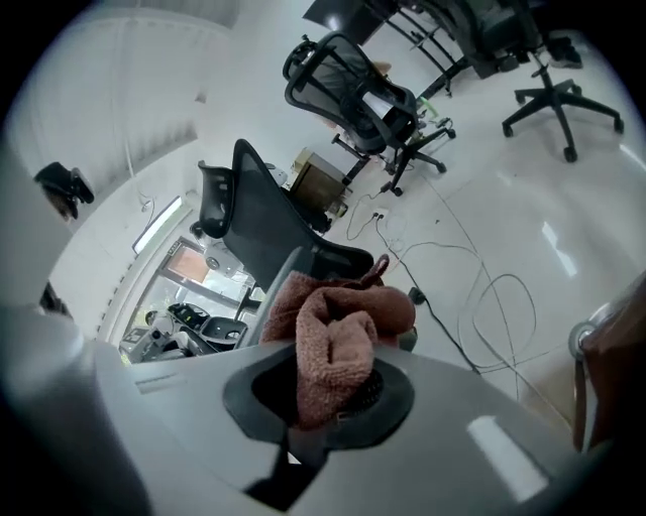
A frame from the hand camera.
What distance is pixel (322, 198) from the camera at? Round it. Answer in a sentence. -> I'd say 212 centimetres.
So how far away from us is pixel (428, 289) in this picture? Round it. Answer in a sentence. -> It's roughly 59 centimetres from the lens.
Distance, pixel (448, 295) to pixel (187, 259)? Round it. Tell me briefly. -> Approximately 420 centimetres.
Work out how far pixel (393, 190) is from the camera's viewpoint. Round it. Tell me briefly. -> 105 centimetres or so.
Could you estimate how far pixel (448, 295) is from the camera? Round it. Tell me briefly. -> Approximately 50 centimetres.
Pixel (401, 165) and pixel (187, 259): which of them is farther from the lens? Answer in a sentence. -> That would be pixel (187, 259).
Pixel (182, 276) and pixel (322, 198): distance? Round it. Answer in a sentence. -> I get 328 centimetres.
